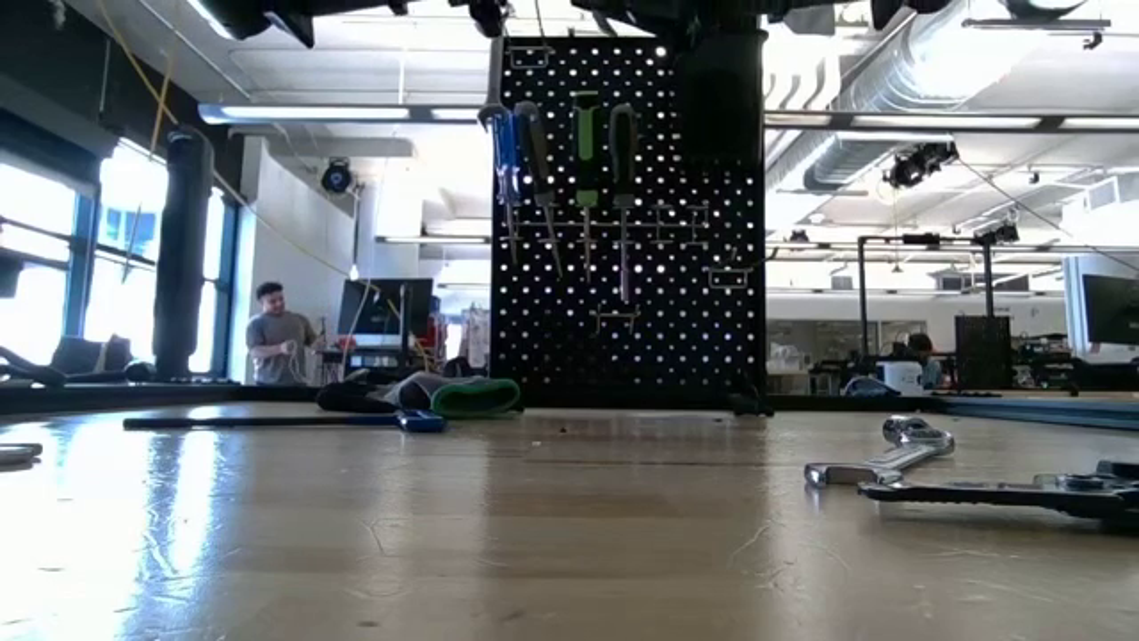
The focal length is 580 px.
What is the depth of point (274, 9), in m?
0.383
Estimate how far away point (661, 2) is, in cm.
37.1
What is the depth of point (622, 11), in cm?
39.8
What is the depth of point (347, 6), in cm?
40.6
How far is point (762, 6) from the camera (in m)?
0.385
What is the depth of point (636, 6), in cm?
38.3
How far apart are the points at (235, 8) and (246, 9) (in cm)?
0.7
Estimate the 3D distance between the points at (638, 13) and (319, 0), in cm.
21.8
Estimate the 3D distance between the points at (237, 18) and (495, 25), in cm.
18.4
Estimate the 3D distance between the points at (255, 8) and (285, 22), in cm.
3.7
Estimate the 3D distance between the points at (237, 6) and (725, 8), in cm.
32.7
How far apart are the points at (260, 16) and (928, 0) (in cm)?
46.4
